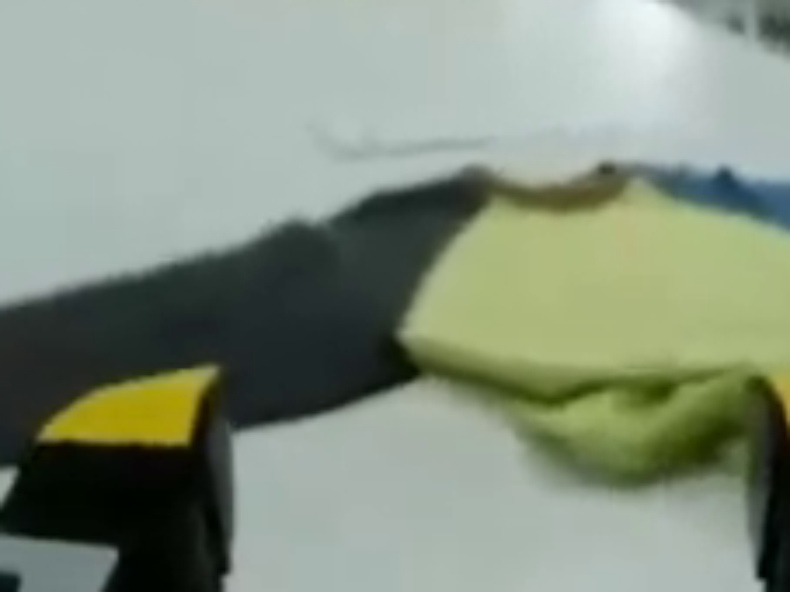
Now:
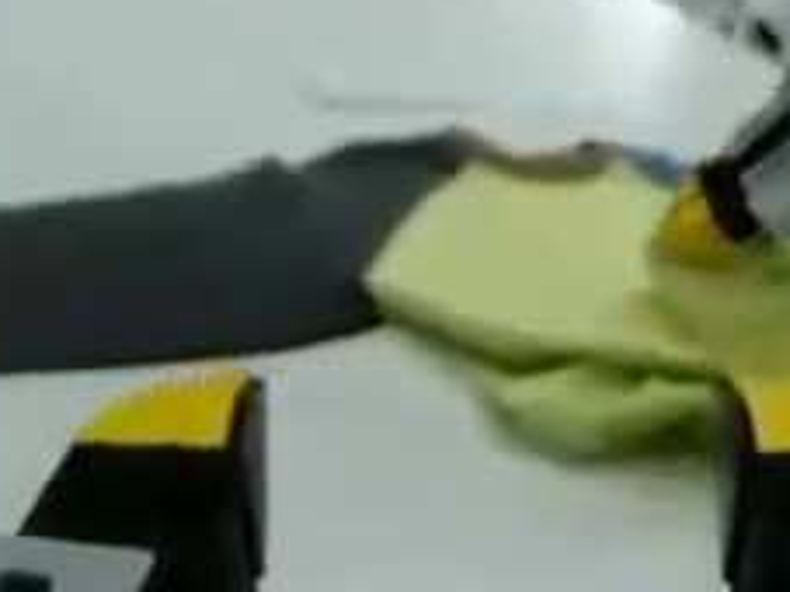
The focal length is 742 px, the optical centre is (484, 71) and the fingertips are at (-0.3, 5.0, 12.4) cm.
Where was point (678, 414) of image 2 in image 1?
[715, 420]
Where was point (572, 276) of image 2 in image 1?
[600, 302]
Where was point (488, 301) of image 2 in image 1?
[522, 338]
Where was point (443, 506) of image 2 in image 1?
[493, 540]
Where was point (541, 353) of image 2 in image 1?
[577, 382]
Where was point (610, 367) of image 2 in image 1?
[646, 386]
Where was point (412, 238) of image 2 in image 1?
[441, 284]
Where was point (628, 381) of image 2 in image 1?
[664, 396]
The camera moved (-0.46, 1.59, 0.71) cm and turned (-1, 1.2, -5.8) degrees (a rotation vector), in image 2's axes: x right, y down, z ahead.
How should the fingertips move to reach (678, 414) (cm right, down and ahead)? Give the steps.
In image 1: (715, 420)
Lens distortion: too large to triangulate
Depth by eye: about 27.9 cm
Right of the camera: about 8.1 cm
Down from the camera: about 14.4 cm
Offset = (right, down, depth) - fingertips = (8.1, 14.4, 27.9) - (-0.3, 5.0, 12.4) = (8.4, 9.4, 15.5) cm
Would the fingertips close on that exact spot? no
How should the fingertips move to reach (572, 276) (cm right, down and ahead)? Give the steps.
In image 1: (600, 302)
Lens distortion: too large to triangulate
Depth by eye: about 37.9 cm
Right of the camera: about 4.6 cm
Down from the camera: about 10.9 cm
Offset = (right, down, depth) - fingertips = (4.6, 10.9, 37.9) - (-0.3, 5.0, 12.4) = (4.9, 5.9, 25.5) cm
Would the fingertips close on that exact spot? no
